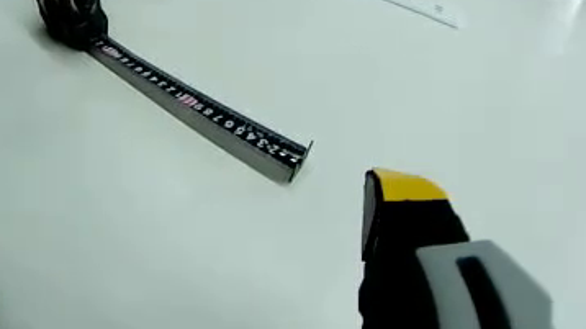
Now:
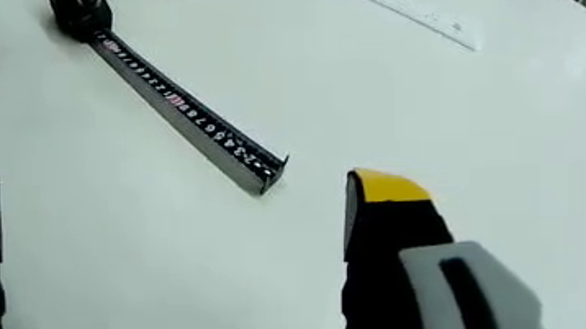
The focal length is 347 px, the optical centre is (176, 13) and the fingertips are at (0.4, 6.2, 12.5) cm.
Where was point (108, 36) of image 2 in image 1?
[107, 42]
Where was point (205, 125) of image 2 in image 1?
[223, 121]
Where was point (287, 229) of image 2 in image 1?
[306, 219]
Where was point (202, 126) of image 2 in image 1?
[220, 123]
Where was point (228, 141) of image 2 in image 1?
[249, 135]
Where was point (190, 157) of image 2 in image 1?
[204, 153]
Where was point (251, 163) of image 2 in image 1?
[276, 153]
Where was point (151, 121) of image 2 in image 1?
[160, 122]
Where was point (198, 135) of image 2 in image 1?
[217, 131]
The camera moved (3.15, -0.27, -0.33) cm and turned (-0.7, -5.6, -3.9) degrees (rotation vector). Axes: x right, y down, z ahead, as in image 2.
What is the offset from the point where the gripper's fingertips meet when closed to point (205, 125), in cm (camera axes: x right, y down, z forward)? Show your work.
Same point in image 1: (223, 121)
Lens distortion: small
Corrected for the turn = (223, 121) rotated by (0.7, 5.6, 3.9) degrees = (250, 122)
Disparity in x = 250 − 205 = 45 px
Pixels from centre = 250 − 176 = 74 px
Depth = (focal length × move right − pixels from centre × move ahead) / disparity = (347 × 3.15 − 74 × (-0.33)) / 45 = (1093.05 − (-24.42)) / 45 = 1117.47 / 45 = 24.8 cm
Right of the camera ≈ 2.2 cm
Down from the camera ≈ 8.3 cm
Offset = (right, down, depth) − fingertips = (2.2, 8.3, 24.8) − (0.4, 6.2, 12.5) = (1.8, 2.1, 12.3) cm
If I closed now, would that point be between the fingertips? no
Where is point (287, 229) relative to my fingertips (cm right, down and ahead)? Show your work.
Same point in image 1: (306, 219)
Lens distortion: too large to triangulate
Depth ≈ 18.2 cm
Right of the camera ≈ 7.1 cm
Down from the camera ≈ 13.8 cm
Offset = (right, down, depth) − fingertips = (7.1, 13.8, 18.2) − (0.4, 6.2, 12.5) = (6.7, 7.6, 5.7) cm
If I closed now, would that point be between the fingertips? no
